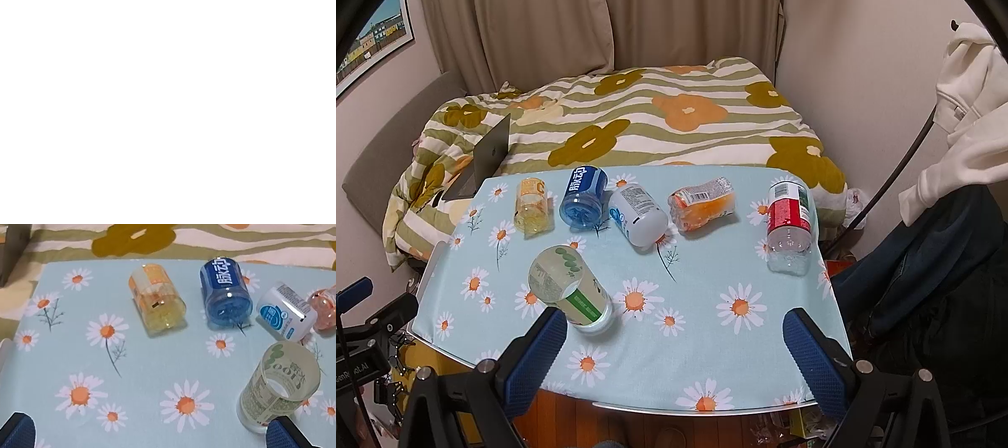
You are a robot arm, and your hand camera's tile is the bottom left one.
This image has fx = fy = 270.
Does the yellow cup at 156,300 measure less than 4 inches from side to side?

Yep.

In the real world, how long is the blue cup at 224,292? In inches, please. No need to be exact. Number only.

4

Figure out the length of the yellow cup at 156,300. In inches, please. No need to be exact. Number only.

4

